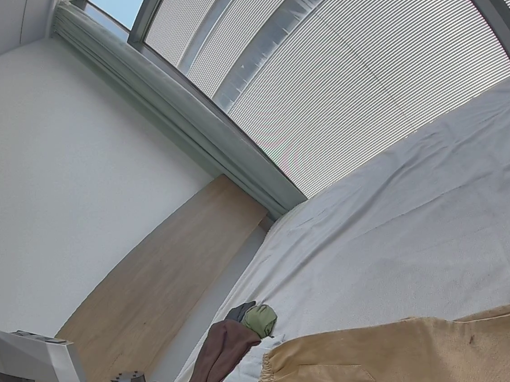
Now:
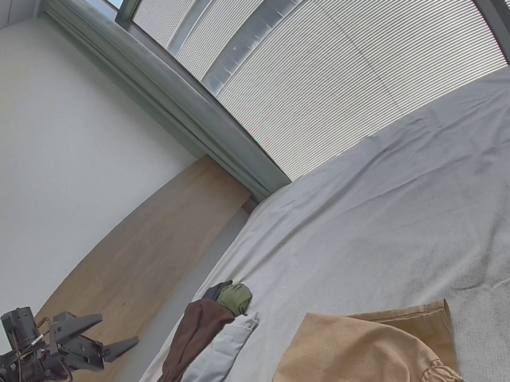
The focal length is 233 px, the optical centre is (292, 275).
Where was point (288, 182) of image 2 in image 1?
[304, 200]
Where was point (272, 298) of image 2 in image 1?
[299, 319]
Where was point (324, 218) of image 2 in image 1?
[346, 237]
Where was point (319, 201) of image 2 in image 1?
[339, 219]
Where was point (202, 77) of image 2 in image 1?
[213, 95]
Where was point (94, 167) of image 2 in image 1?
[113, 188]
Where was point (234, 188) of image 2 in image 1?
[251, 206]
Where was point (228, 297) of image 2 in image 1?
[253, 318]
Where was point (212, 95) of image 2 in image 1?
[225, 113]
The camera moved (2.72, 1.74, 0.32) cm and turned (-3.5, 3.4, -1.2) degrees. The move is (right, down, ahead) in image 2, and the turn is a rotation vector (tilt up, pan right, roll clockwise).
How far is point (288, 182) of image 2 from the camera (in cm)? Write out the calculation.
Same point in image 1: (304, 200)
Lens distortion: small
Corrected for the turn = (304, 200) rotated by (3.5, -3.4, 1.2) degrees = (292, 184)
Parallax in x = 292 - 288 = 4 px, too small to triangulate
Estimated depth: about 135.1 cm
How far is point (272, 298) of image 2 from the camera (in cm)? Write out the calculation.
Same point in image 1: (299, 319)
Lens distortion: small
Corrected for the turn = (299, 319) rotated by (3.5, -3.4, 1.2) degrees = (284, 304)
Parallax in x = 284 - 272 = 12 px
Pixels from centre = 284 - 292 = -8 px
Depth = (focal length * move right - pixels from centre * move ahead) / parallax = (233 * 2.72 - (-8) * 0.32) / 12 = (633.76 - (-2.56)) / 12 = 636.32 / 12 = 53.0 cm
